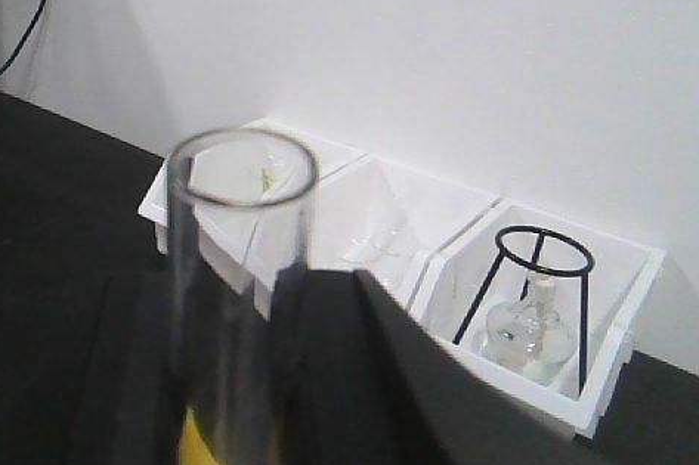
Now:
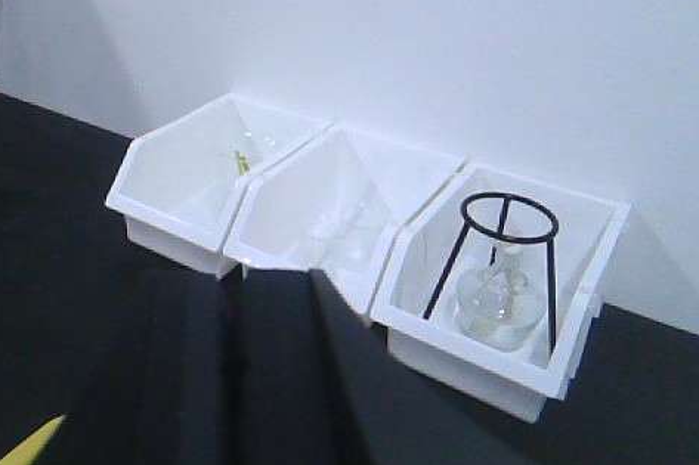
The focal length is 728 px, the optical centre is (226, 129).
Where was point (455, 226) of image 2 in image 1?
[487, 259]
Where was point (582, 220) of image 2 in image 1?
[617, 263]
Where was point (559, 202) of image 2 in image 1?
[593, 243]
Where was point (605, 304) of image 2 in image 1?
[634, 351]
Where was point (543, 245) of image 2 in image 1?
[577, 280]
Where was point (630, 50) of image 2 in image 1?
[671, 94]
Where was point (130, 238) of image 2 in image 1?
[159, 246]
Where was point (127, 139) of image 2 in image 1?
[160, 158]
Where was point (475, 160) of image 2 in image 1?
[509, 197]
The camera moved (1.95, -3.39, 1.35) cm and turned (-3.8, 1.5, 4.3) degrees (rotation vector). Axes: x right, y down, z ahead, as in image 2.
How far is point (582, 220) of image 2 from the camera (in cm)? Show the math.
Same point in image 1: (617, 263)
Lens distortion: small
Without the rotation = (617, 263) rotated by (3.8, -1.5, -4.3) degrees = (597, 184)
Disparity in y = 184 − 220 = -36 px
Pixels from centre = 184 − 129 = 55 px
Depth = (focal length × move down − pixels from centre × move ahead) / disparity = (728 × (-3.39) − 55 × 1.35) / (-36) = (-2467.92 − 74.25) / (-36) = -2542.17 / (-36) = 70.6 cm
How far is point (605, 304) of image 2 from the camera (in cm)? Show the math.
Same point in image 1: (634, 351)
Lens distortion: small
Without the rotation = (634, 351) rotated by (3.8, -1.5, -4.3) degrees = (616, 267)
Disparity in y = 267 − 304 = -37 px
Pixels from centre = 267 − 129 = 138 px
Depth = (focal length × move down − pixels from centre × move ahead) / disparity = (728 × (-3.39) − 138 × 1.35) / (-37) = (-2467.92 − 186.3) / (-37) = -2654.22 / (-37) = 71.7 cm
